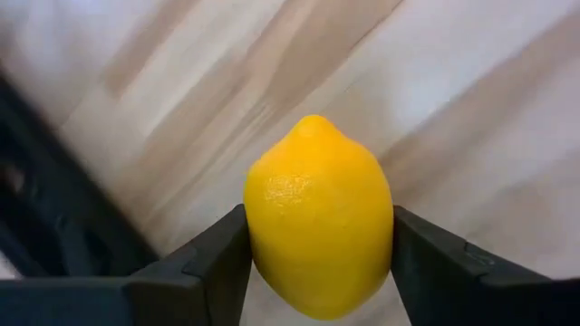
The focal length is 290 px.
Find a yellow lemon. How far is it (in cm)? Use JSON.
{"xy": [319, 204], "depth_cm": 8.0}
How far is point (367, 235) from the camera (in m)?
0.084
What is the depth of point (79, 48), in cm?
16.0
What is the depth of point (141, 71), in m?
0.154
